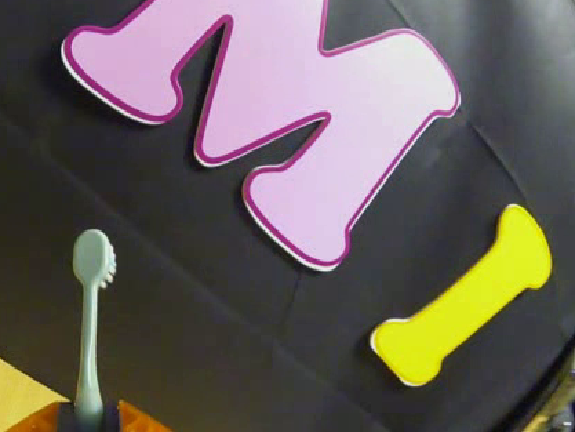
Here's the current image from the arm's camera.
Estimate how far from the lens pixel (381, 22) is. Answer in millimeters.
~432 mm
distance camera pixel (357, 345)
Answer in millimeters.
~531 mm
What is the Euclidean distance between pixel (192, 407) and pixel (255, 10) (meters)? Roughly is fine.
~0.49 m
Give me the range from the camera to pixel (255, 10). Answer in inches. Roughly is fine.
~15 in
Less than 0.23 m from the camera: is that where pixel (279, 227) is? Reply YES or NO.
NO
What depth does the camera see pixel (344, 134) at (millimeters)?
~441 mm
